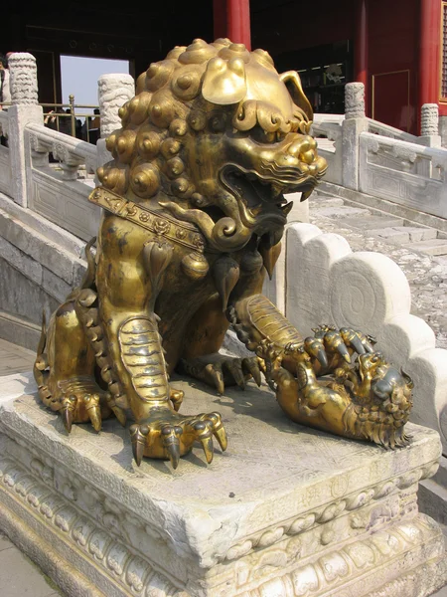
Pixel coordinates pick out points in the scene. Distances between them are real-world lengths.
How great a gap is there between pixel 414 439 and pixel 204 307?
0.91m

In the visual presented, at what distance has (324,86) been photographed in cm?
1438

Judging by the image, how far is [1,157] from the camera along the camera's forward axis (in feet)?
19.9

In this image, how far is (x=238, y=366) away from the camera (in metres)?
2.62

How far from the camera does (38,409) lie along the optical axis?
2.47 metres

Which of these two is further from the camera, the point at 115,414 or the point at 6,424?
the point at 6,424

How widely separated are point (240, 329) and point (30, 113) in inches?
164

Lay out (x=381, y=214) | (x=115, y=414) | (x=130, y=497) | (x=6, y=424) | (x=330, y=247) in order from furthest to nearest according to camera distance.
(x=381, y=214)
(x=330, y=247)
(x=6, y=424)
(x=115, y=414)
(x=130, y=497)

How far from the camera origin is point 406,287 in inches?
114

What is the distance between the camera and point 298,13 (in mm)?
14148

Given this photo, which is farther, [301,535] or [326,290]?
[326,290]

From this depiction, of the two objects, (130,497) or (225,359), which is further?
(225,359)

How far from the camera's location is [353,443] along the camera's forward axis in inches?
81.7

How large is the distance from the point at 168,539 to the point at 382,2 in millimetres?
13268

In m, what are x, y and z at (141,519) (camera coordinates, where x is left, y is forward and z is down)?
(0.23, 1.80, 0.63)

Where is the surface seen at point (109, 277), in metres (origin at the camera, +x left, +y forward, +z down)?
(0.37, 2.06, -0.07)

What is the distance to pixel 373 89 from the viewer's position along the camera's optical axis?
13.1 meters

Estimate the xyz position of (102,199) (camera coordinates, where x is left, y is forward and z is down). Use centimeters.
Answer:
(39, 209, -32)

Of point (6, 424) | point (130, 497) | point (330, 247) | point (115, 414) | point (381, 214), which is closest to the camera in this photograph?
point (130, 497)

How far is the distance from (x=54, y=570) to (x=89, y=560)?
199 mm

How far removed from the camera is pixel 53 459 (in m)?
2.28

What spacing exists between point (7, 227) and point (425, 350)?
4.20 m

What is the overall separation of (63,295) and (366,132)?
4.70 meters
